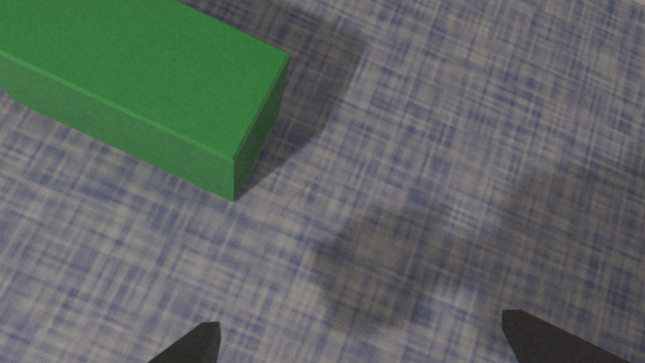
1. What's the distance to the block located at (x=147, y=82) from the camera position? Use a full sentence.
In this image, the depth of the block located at (x=147, y=82) is roughly 17.1cm.
2. At what distance from the camera does the spot at (x=173, y=259) appear? Use a full sentence.
The range from the camera to the spot at (x=173, y=259) is 20.8cm.
3. So how far is the block located at (x=147, y=82) from the spot at (x=173, y=259)? Use a full sentence.
A straight line from the block located at (x=147, y=82) to the spot at (x=173, y=259) would be 7.2cm long.
4. Depth reading at the spot at (x=72, y=316)? Use a full sentence.
Looking through the camera, the spot at (x=72, y=316) is about 19.7cm away.
5. What is the direct line distance between the spot at (x=309, y=120) and the spot at (x=72, y=316)? Use a full sentence.
In the real scene, the spot at (x=309, y=120) and the spot at (x=72, y=316) are separated by 12.0cm, point to point.
6. is the spot at (x=592, y=209) nearer to camera compared to the spot at (x=77, y=319)
Yes or no?
No
7. How far is the spot at (x=309, y=120) from me, looking through this camera? Use a full sentence.
Relative to the camera, the spot at (x=309, y=120) sits at a depth of 23.4cm.
